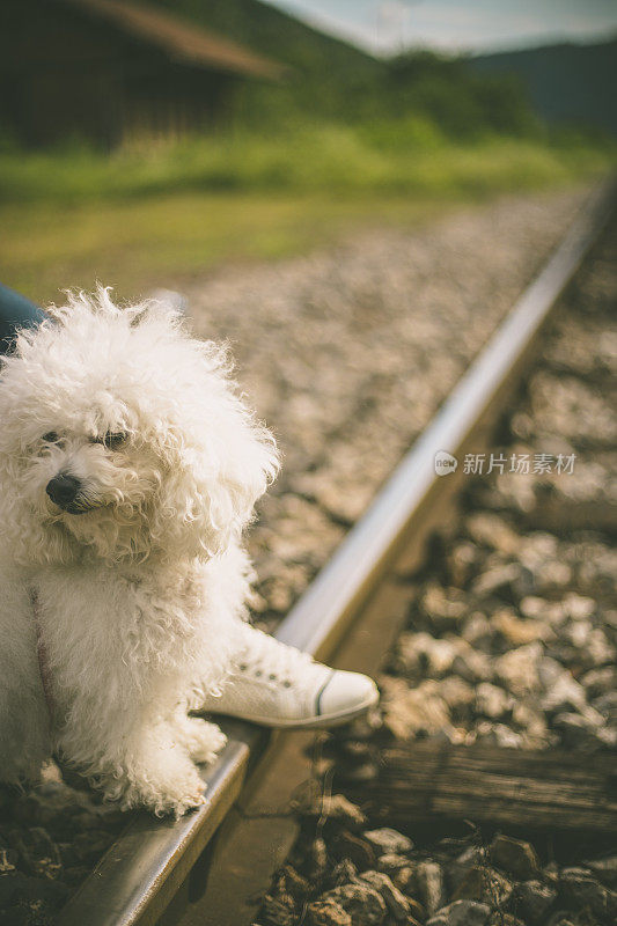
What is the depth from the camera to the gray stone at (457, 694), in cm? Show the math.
Opposite edges: (439, 692), (475, 692)
True span across the line of sight: about 3.6 cm
Apparent span = 475 - 439 = 36 px
Focal length: about 1770 px
Distance = focal length * true span / apparent span = 1770 * 3.6 / 36 = 177.0 cm
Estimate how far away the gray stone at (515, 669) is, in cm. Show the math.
Opposite edges: (521, 646), (521, 695)
True span across the line of sight: about 5.0 cm
Apparent span = 695 - 646 = 49 px
Distance = focal length * true span / apparent span = 1770 * 5.0 / 49 = 180.6 cm
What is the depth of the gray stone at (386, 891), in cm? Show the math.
Opposite edges: (367, 870), (407, 919)
True span across the line of sight: about 5.3 cm
Apparent span = sqrt((407 - 367)^2 + (919 - 870)^2) = 63 px
Distance = focal length * true span / apparent span = 1770 * 5.3 / 63 = 148.9 cm
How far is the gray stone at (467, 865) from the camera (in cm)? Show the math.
Opposite edges: (447, 883), (483, 847)
True span across the line of sight: about 4.4 cm
Apparent span = sqrt((483 - 447)^2 + (883 - 847)^2) = 51 px
Distance = focal length * true span / apparent span = 1770 * 4.4 / 51 = 152.7 cm
